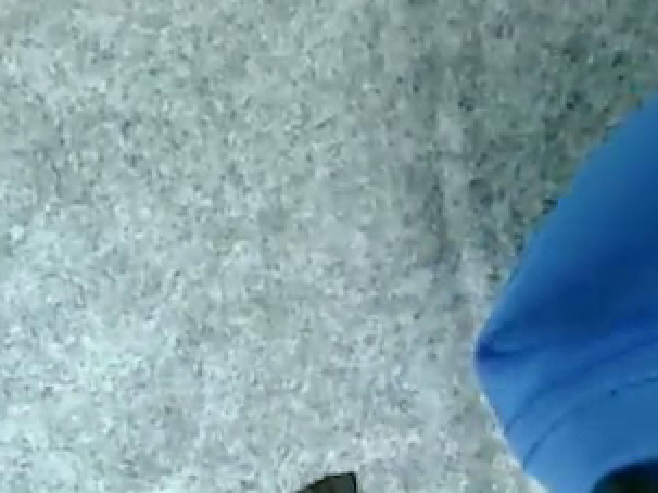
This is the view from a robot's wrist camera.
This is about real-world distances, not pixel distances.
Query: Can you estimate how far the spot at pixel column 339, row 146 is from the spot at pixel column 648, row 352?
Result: 6.0 centimeters
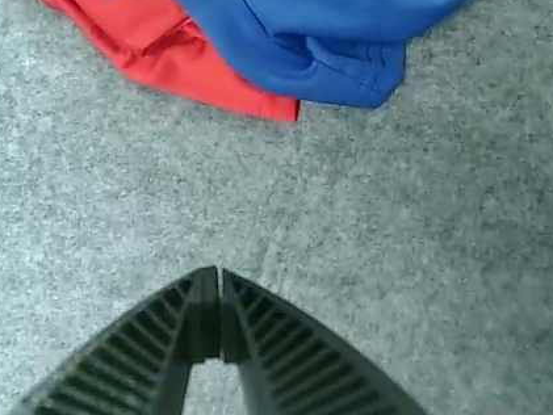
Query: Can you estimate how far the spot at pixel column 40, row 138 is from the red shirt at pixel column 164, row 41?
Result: 7.9 centimeters
